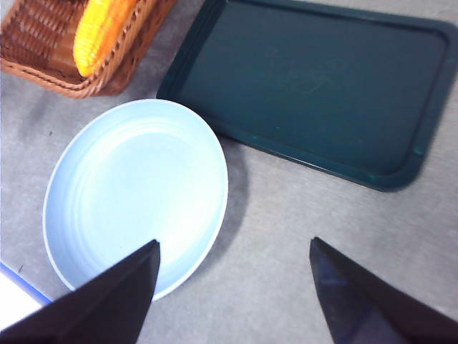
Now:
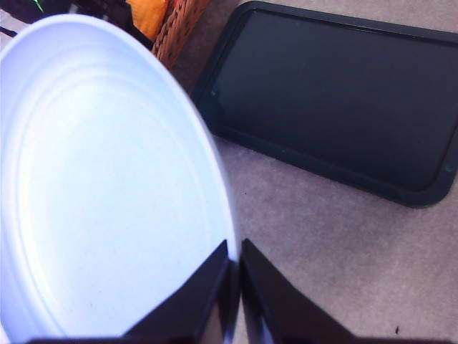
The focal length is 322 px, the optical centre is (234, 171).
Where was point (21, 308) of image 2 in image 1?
out of view
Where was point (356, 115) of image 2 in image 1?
[327, 100]
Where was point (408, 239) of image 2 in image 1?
[380, 223]
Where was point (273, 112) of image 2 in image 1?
[245, 100]
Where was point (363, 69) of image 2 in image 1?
[334, 55]
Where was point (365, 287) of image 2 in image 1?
hidden
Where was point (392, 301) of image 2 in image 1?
hidden
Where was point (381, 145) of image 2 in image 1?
[352, 129]
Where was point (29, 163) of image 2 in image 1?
out of view
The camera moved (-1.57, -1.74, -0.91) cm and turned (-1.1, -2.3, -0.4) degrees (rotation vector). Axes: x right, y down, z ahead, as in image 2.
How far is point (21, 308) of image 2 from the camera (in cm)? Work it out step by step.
Same point in image 1: out of view, so can't triangulate
Depth by eye ≈ 19.4 cm
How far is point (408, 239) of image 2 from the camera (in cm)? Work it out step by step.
Same point in image 1: (380, 223)
Lens distortion: small
Without the rotation = (380, 223) rotated by (1.1, 2.3, 0.4) degrees = (395, 219)
Shift in y = 219 - 239 = -20 px
Pixels from centre = 219 - 171 = 48 px
Depth = (focal length × move down - pixels from centre × move ahead) / shift = (322 × (-1.74) - 48 × (-0.91)) / (-20) = (-560.28 - (-43.68)) / (-20) = -516.6 / (-20) = 25.8 cm
